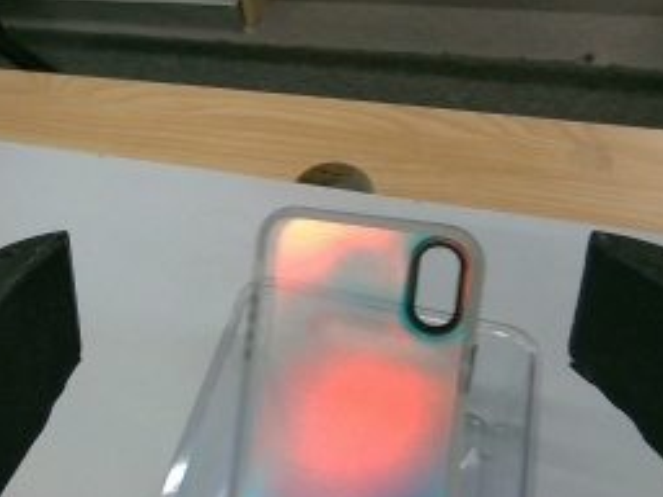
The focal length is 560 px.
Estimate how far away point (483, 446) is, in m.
0.22
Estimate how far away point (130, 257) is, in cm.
30.8
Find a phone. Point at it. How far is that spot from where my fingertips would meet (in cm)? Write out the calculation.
Where the fingertips would meet: pixel (317, 252), depth: about 11.2 cm
Phone: pixel (363, 309), depth: about 18.5 cm
Ahead = object depth - fingertip depth = 18.5 - 11.2 = 7.3 cm
Right of the fingertips: about 2.1 cm
Down from the fingertips: about 2.3 cm
Total distance = sqrt(ahead^2 + right^2 + down^2) = sqrt(7.3^2 + 2.1^2 + 2.3^2) = 7.9 cm
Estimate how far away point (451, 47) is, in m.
1.35
